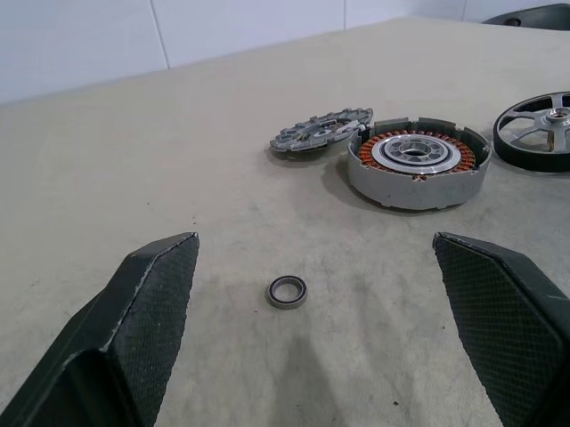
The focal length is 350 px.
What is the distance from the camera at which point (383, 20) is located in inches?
32.62

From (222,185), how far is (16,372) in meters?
0.170

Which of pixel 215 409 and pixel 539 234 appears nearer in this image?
pixel 215 409

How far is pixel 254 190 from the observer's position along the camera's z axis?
0.269 metres

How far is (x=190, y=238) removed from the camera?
9.8 cm

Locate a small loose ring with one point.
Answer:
[288,291]

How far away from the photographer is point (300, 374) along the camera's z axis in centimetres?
14.8

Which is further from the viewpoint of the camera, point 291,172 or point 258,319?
point 291,172

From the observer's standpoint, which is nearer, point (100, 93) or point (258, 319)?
point (258, 319)

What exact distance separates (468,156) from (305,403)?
191 millimetres

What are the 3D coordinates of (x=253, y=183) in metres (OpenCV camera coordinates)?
(-0.025, -0.025, 0.278)

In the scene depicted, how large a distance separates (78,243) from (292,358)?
16.9 centimetres

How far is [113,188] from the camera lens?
0.289m

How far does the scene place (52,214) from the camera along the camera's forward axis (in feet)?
0.866

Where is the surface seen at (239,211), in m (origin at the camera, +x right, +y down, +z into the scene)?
(-0.032, -0.002, 0.249)

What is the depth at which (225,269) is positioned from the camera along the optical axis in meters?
0.203

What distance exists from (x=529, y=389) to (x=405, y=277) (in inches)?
4.82

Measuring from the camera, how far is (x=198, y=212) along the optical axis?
0.252m
